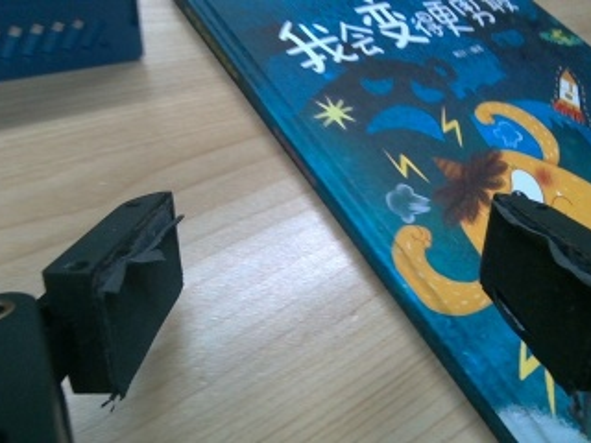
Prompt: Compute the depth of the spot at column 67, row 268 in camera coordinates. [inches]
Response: 2.6 in.

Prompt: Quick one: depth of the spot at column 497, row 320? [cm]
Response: 12.8 cm.

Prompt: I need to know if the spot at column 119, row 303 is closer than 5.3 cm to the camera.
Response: No.

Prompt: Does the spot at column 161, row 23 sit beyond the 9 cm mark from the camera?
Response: Yes.

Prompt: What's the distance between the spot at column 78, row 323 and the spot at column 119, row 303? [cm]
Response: 0.7 cm.

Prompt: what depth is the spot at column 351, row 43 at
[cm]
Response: 18.5 cm.

